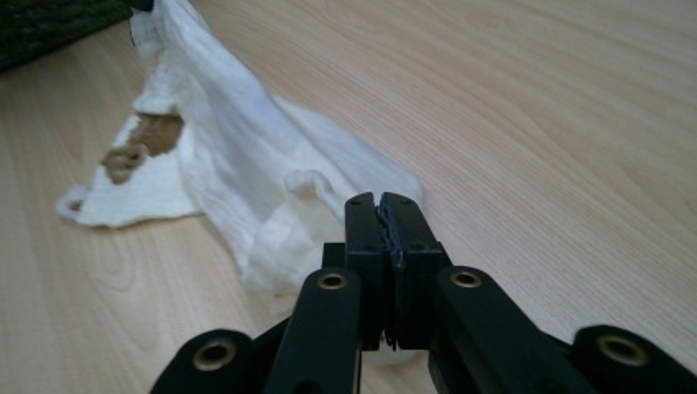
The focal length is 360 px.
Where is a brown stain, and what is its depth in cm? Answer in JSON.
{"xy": [153, 138], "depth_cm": 23.9}
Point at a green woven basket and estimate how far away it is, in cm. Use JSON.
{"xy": [41, 23], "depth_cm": 30.9}
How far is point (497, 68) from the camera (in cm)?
24.5
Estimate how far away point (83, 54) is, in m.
0.318
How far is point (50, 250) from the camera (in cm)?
19.7
